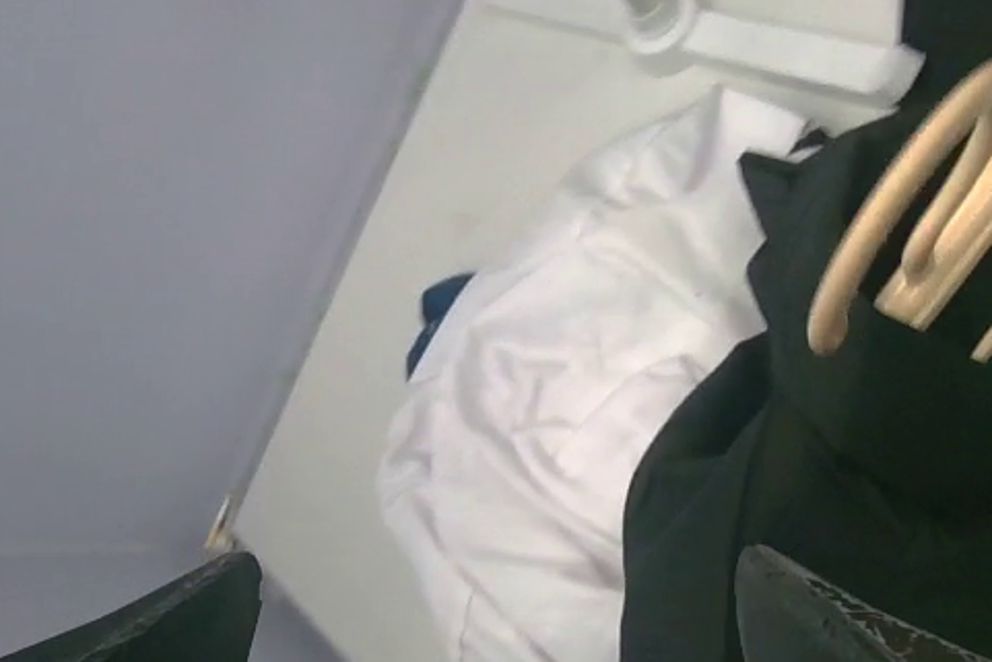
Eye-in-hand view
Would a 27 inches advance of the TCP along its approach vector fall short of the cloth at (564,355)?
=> no
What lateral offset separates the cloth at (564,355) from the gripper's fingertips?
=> Roughly 1.0 inches right for the cloth at (564,355).
